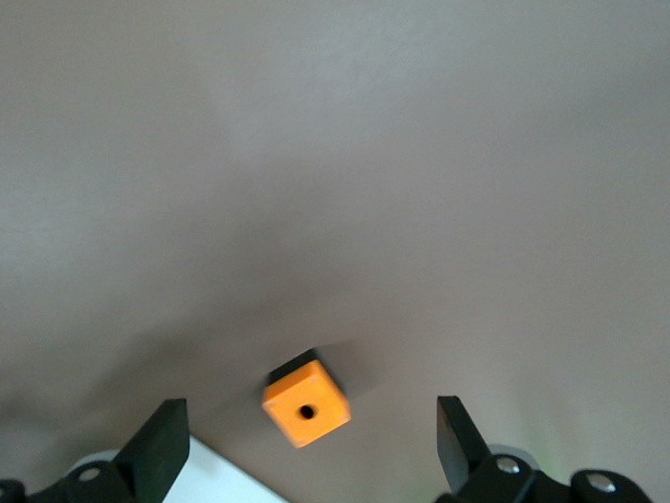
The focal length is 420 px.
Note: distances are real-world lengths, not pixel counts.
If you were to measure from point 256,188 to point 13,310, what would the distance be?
32.6 centimetres

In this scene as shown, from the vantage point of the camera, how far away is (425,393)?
0.58 m

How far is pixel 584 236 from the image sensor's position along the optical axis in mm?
526

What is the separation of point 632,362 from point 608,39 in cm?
42.7

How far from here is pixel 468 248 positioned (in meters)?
0.52

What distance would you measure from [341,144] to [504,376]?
1.259 ft

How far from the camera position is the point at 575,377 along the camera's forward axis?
1.925 ft

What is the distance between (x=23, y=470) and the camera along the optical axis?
565 mm

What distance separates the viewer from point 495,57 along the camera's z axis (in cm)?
45.7

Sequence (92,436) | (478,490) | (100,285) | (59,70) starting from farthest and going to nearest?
(92,436) → (100,285) → (59,70) → (478,490)

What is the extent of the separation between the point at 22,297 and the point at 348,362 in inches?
15.78

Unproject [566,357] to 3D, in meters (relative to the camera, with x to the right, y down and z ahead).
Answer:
(0.320, 0.146, 0.576)

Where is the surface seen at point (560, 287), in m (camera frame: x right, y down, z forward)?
(0.293, 0.046, 0.544)

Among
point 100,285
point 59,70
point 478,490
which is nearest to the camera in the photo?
point 478,490

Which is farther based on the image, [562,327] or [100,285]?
[562,327]

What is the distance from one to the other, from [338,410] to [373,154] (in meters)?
0.30

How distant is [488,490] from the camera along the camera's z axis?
0.10 m

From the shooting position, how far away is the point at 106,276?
50.0cm

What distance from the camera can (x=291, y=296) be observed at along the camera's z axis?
1.715 ft

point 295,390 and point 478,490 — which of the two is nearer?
point 478,490

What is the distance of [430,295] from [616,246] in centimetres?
24.9

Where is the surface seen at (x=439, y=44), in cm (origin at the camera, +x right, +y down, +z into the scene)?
(11.3, -22.3, 45.0)

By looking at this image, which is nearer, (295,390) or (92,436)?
(295,390)
